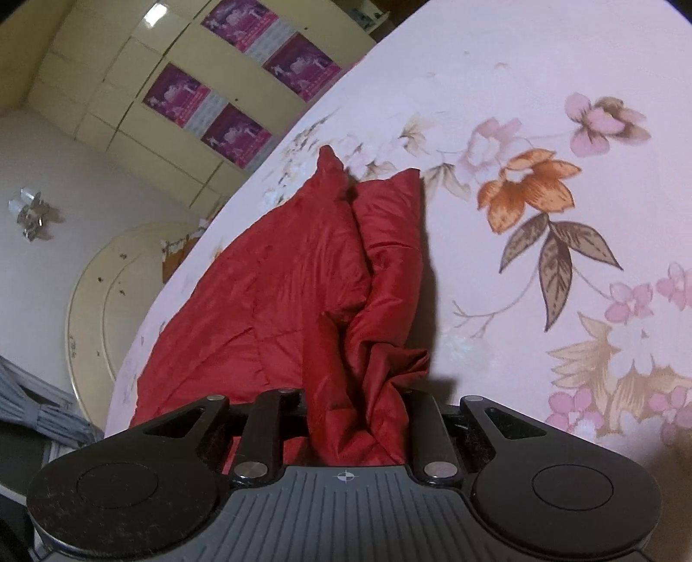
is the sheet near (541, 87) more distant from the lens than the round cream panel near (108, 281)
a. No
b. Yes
a

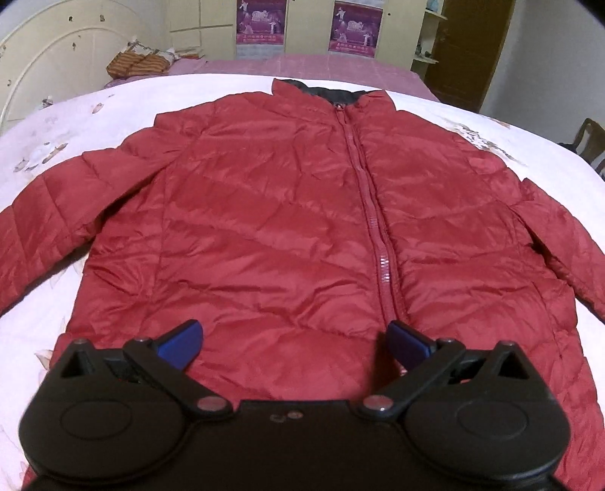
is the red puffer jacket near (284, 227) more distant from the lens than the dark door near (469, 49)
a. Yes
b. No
b

